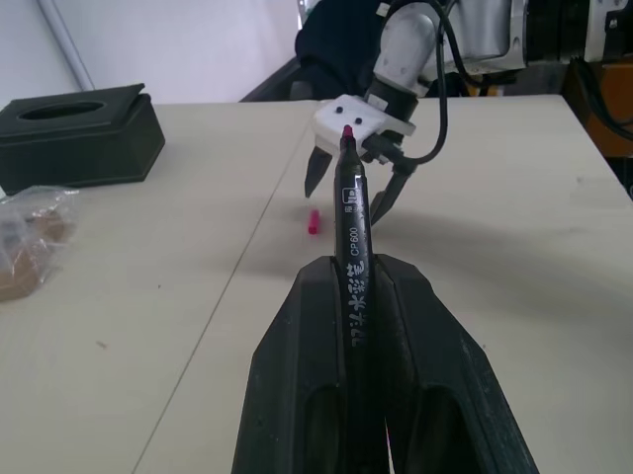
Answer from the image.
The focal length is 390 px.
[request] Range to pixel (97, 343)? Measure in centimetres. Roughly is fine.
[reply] ~33 cm
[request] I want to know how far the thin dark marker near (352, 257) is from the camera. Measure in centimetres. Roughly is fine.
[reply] ~9 cm
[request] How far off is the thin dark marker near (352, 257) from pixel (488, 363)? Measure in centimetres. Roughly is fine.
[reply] ~4 cm
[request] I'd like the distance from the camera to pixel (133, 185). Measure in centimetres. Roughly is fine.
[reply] ~54 cm
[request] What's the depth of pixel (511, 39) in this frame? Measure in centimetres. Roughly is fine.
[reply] ~27 cm
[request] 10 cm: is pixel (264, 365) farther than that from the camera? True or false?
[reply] false
